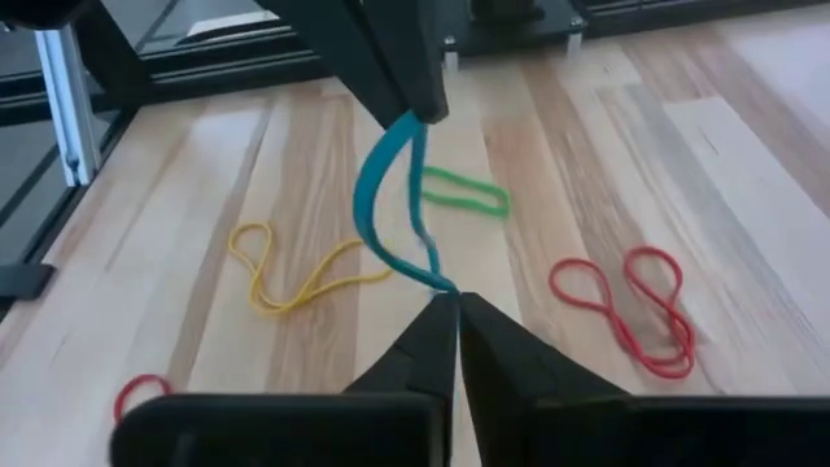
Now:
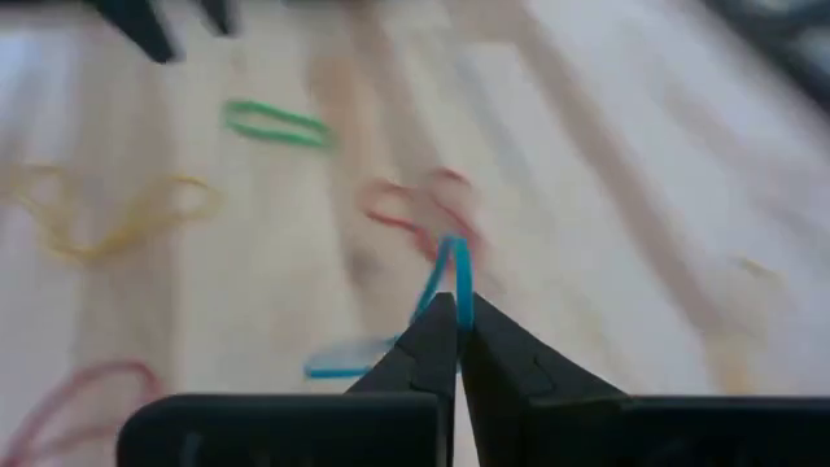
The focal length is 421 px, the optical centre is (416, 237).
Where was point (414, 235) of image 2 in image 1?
[609, 321]
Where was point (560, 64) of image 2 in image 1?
[792, 119]
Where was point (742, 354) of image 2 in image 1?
out of view
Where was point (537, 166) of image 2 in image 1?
[770, 248]
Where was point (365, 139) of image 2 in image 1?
[548, 207]
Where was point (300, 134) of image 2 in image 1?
[479, 200]
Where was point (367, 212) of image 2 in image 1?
[553, 290]
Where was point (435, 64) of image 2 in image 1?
[625, 124]
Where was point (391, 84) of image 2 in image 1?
[575, 148]
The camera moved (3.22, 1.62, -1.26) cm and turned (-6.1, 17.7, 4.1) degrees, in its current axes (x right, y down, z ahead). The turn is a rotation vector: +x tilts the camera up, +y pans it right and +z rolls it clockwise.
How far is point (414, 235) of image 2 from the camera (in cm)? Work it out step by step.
Match in image 1: (609, 321)
Lens distortion: small
Without the rotation = (609, 321) rotated by (6.1, -17.7, -4.1) degrees = (469, 262)
Disparity in x = 469 − 414 = 55 px
Pixels from centre = 469 − 416 = 53 px
Depth = (focal length × move right − pixels from centre × move ahead) ÷ disparity = (421 × 3.22 − 53 × (-1.26)) ÷ 55 = (1355.62 − (-66.78)) ÷ 55 = 1422.4 ÷ 55 = 25.9 cm
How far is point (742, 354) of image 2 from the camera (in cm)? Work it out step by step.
Match in image 1: out of view, so can't triangulate
Depth ≈ 22.8 cm
